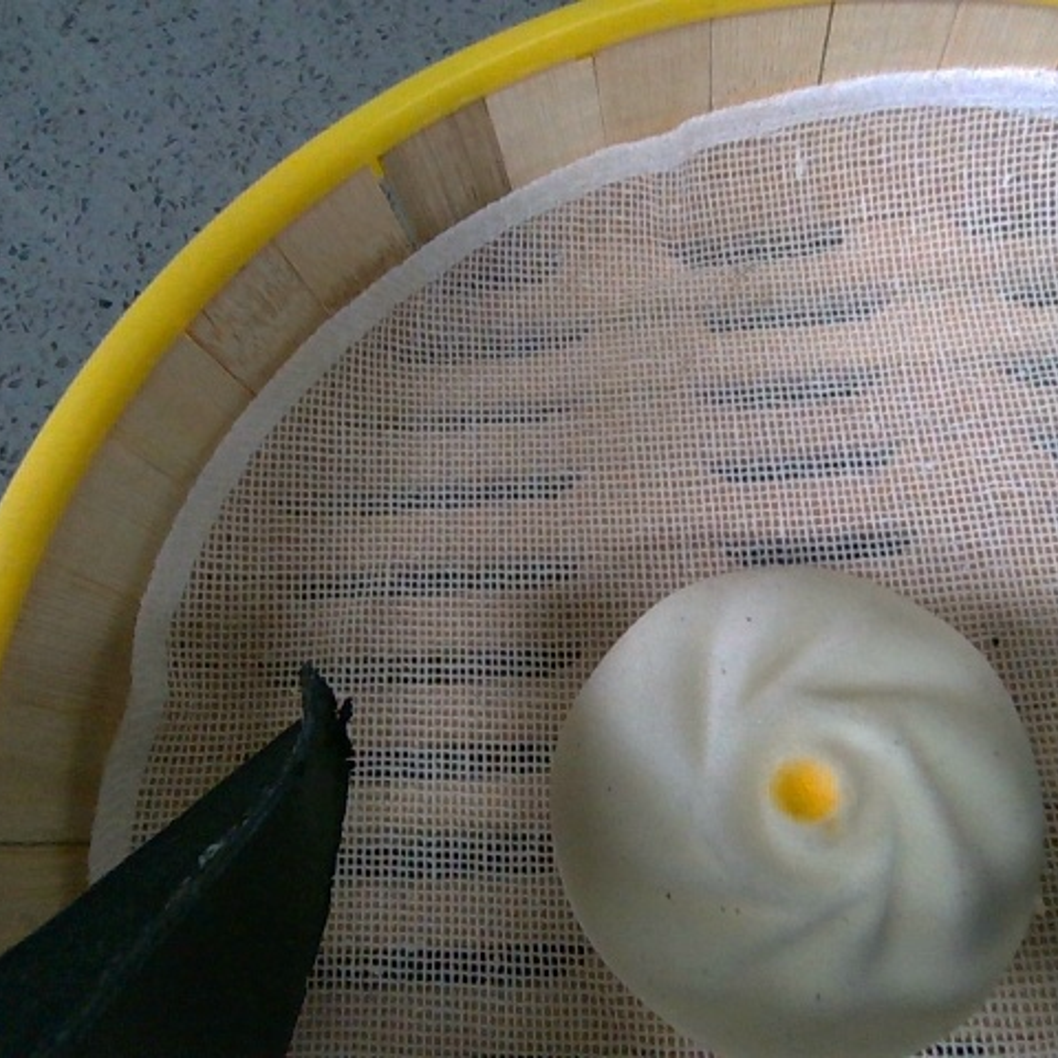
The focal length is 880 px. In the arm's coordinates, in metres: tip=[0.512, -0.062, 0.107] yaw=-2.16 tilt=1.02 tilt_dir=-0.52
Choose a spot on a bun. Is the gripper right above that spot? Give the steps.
Bun: at (785, 827)
Spot straight below the gripper: (694, 726)
Error right in the picture ≈ 0.008 m
Error up in the picture ≈ -0.012 m
Picture right, in the arm's axes = (cos(yaw), sin(yaw)) = (cos(-2.16), sin(-2.16)) = (-0.556, -0.831)
Picture up, in the arm's axes = (-sin(yaw), cos(yaw)) = (0.831, -0.556)
Move = error right · picture right + error up · picture up = 0.008 · (-0.556, -0.831) + (-0.012) · (0.831, -0.556) = (-0.014, 0.000) m
New position = tip + move = (0.512, -0.062) + (-0.014, 0.000) = (0.498, -0.062) m
Distance to move = √((-0.014)² + 0.000²) = 0.014 m
Lined up (within 0.02 m)? 0.014 < 0.02, so yes
